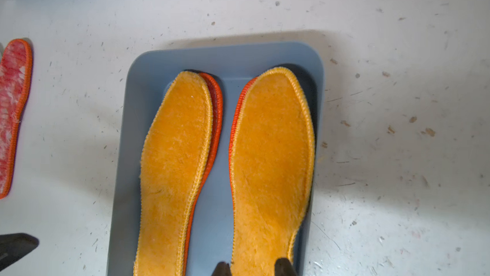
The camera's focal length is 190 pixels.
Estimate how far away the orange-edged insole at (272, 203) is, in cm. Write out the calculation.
Actual span ≈ 6.2 cm
Edge pixels: (233, 203), (307, 203)
Span in the image = 307 - 233 = 74 px
Distance = focal length * actual span / span in the image = 190 * 6.2 / 74 = 15.9 cm
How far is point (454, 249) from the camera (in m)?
0.146
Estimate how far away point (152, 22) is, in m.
0.239
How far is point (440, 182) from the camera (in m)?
0.150
